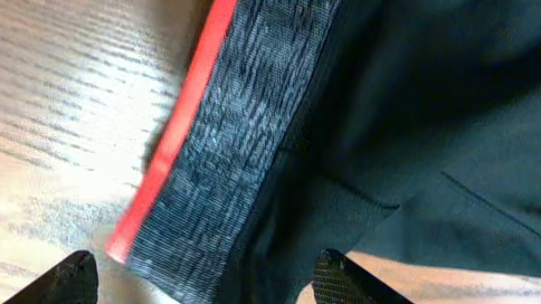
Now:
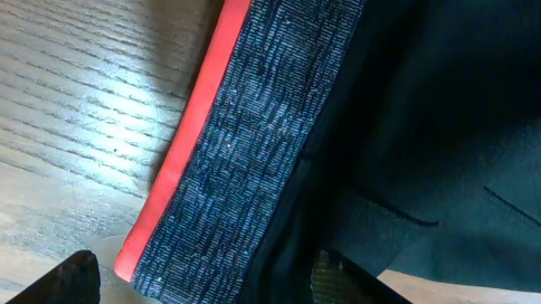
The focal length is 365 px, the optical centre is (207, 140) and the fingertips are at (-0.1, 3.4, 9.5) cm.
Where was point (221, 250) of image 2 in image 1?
[206, 235]
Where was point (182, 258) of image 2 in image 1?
[170, 242]
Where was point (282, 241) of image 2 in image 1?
[261, 226]
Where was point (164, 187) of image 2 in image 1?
[155, 177]
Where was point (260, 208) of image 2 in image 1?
[242, 197]
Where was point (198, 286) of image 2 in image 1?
[185, 268]
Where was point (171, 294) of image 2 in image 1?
[160, 275]
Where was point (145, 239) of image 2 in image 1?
[137, 225]
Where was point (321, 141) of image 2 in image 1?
[297, 135]
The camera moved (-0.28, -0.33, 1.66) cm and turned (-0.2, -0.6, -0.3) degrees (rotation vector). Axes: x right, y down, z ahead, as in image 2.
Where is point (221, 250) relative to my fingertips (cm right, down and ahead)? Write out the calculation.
Match in image 1: (206, 235)
Lens distortion: small
Without the rotation = (206, 235) rotated by (0.2, 0.6, 0.3) degrees = (209, 234)
Disparity in y = 234 - 250 = -16 px
Pixels from centre = 234 - 140 = 94 px
Depth = (focal length · move down - pixels from centre · move ahead) / disparity = (365 · (-0.33) - 94 · 1.66) / (-16) = (-120.45 - 156.04) / (-16) = -276.49 / (-16) = 17.3 cm
Right of the camera = (x - centre x) · depth / focal length = (221 - 207) · 17.3 / 365 = 0.7 cm
Down from the camera = (y - centre y) · depth / focal length = (250 - 140) · 17.3 / 365 = 5.2 cm
From the fingertips = (right, down, depth) - fingertips = (0.7, 5.2, 17.3) - (-0.1, 3.4, 9.5) = (0.8, 1.8, 7.8) cm
Between the fingers? no
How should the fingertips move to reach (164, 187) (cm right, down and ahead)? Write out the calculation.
Match in image 1: (155, 177)
Lens distortion: small, but the parallax is too slight for a reliable depth
Depth by eye ≈ 16.1 cm
Right of the camera = (x - centre x) · depth / focal length = (164 - 207) · 16.1 / 365 = -1.9 cm
Down from the camera = (y - centre y) · depth / focal length = (187 - 140) · 16.1 / 365 = 2.1 cm
From the fingertips = (right, down, depth) - fingertips = (-1.9, 2.1, 16.1) - (-0.1, 3.4, 9.5) = (-1.8, -1.3, 6.6) cm
Between the fingers? no
